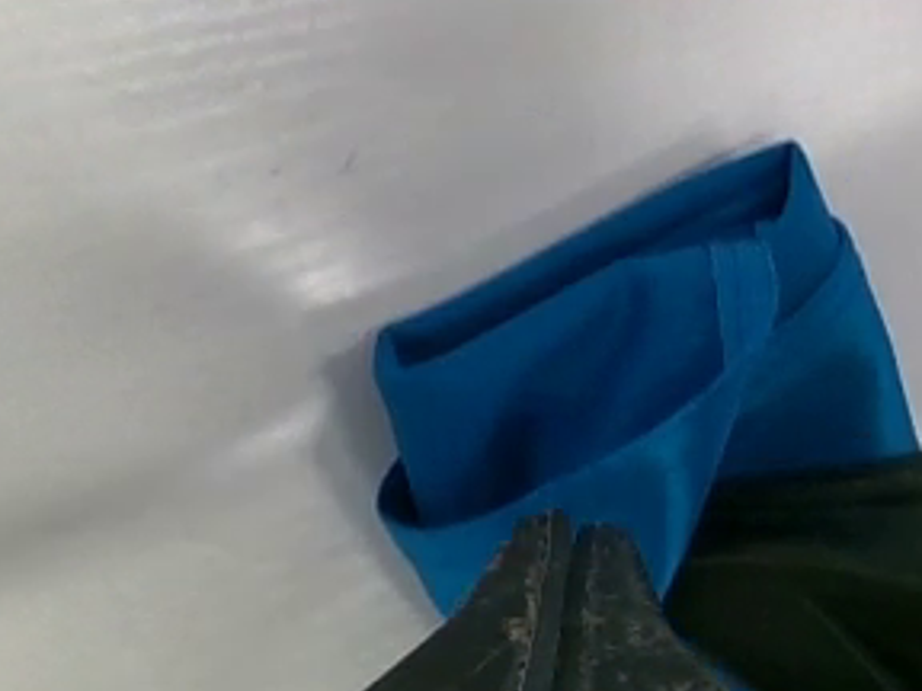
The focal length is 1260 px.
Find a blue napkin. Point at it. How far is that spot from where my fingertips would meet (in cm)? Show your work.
Where the fingertips would meet: pixel (574, 541), depth ~ 14.9 cm
Blue napkin: pixel (696, 340), depth ~ 17.5 cm
Ahead = object depth - fingertip depth = 17.5 - 14.9 = 2.6 cm
Right of the fingertips ~ 1.6 cm
Down from the fingertips ~ -2.5 cm
Straight-line distance = sqrt(ahead**2 + right**2 + down**2) = sqrt(2.6**2 + 1.6**2 + (-2.5)**2) = 3.9 cm
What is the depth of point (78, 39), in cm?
14.4
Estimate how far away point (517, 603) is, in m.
0.11
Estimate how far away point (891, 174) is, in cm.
22.2
